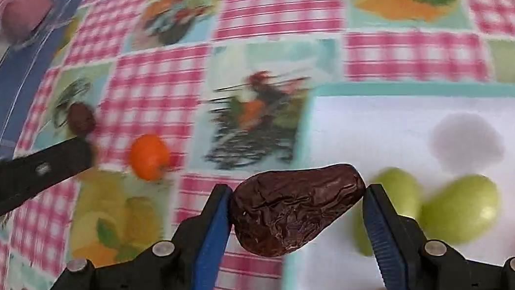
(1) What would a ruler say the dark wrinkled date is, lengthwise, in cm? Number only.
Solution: 5.3
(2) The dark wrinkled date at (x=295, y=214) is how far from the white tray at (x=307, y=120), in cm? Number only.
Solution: 9.2
